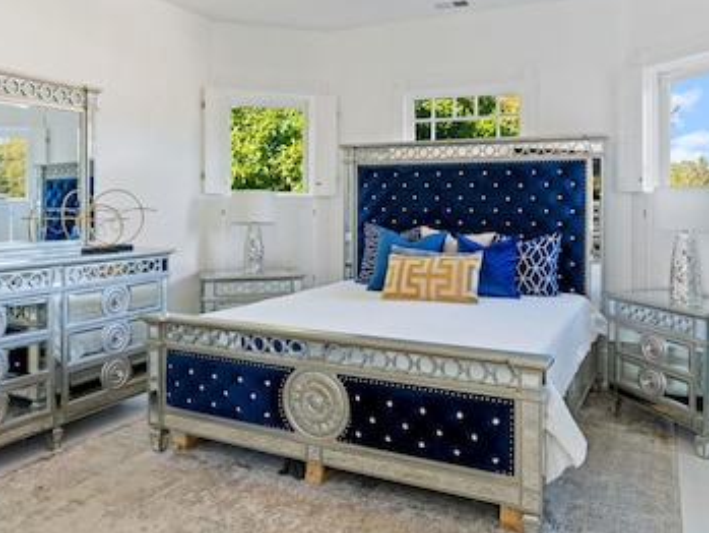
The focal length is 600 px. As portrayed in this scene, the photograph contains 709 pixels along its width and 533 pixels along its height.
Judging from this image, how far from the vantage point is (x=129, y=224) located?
4228 millimetres

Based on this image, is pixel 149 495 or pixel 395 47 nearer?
pixel 149 495

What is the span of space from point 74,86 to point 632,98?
3665mm

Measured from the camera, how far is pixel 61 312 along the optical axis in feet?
10.6

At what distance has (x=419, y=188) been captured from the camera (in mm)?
4554

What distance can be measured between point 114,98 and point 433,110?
241cm

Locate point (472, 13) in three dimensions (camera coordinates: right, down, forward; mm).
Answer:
(911, -1958, 4462)

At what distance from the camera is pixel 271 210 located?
4574 mm

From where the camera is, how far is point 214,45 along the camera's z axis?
188 inches

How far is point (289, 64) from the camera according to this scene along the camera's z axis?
16.3 ft

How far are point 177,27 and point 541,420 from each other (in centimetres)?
385

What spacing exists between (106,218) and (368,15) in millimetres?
2473

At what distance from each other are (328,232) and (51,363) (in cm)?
246

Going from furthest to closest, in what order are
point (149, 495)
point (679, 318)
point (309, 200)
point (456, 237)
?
1. point (309, 200)
2. point (456, 237)
3. point (679, 318)
4. point (149, 495)

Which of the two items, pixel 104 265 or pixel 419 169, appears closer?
pixel 104 265

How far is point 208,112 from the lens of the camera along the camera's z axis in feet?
15.5

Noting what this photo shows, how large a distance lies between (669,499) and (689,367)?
806mm

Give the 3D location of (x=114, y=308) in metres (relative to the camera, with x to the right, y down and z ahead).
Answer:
(-1.39, 0.23, 3.52)

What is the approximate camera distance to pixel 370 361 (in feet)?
8.46

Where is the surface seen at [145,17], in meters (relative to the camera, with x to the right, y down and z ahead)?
(-1.51, -1.80, 4.19)

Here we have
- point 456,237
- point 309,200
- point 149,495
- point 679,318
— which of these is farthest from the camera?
point 309,200

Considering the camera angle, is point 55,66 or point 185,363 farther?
point 55,66

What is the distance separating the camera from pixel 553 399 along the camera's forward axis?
7.54 feet
